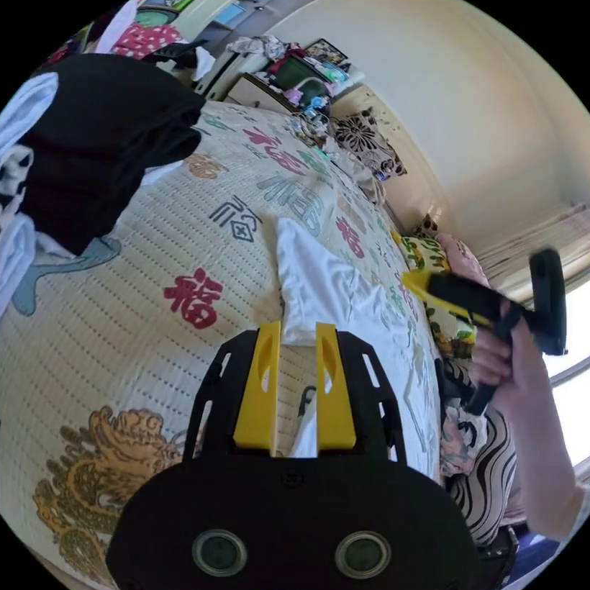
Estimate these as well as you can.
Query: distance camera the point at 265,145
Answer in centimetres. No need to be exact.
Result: 54 centimetres
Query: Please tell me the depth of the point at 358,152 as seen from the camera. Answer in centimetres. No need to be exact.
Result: 151 centimetres
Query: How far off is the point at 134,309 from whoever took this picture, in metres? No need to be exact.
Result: 0.15 metres
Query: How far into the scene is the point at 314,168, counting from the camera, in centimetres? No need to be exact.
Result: 73 centimetres
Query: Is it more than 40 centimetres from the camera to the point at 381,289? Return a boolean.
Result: true
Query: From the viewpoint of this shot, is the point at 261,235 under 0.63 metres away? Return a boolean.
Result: true
